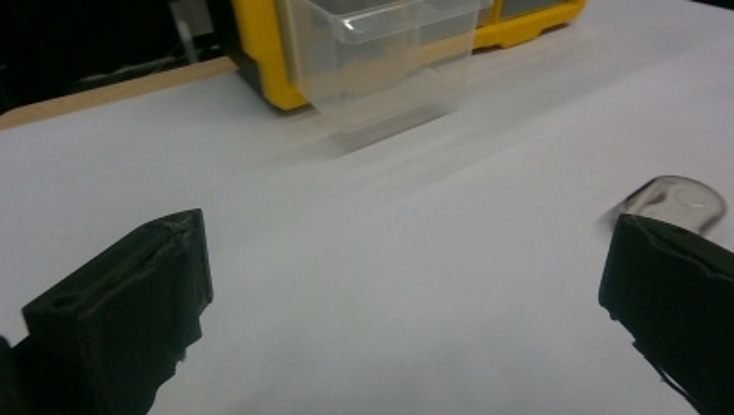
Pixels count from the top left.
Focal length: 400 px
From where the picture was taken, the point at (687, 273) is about 67 mm away.
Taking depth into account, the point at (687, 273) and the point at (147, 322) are 93 mm apart.
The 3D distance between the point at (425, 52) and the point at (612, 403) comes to 225 mm.
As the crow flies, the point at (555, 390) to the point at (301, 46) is 254 mm.
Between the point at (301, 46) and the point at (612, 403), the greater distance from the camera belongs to the point at (301, 46).
